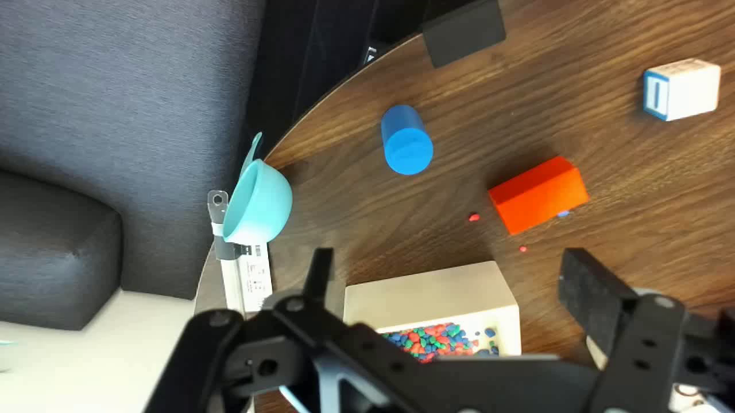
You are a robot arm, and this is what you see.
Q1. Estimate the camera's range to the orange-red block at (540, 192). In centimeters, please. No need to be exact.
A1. Approximately 31 centimeters.

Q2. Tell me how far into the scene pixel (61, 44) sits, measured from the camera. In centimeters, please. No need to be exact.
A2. 70 centimeters, roughly.

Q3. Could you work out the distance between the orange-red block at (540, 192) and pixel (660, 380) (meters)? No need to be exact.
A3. approx 0.24 meters

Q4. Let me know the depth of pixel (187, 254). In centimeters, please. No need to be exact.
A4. It's roughly 90 centimeters from the lens.

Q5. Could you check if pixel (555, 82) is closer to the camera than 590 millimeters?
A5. yes

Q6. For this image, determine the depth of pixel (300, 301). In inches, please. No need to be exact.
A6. The camera is 5 inches from pixel (300, 301).

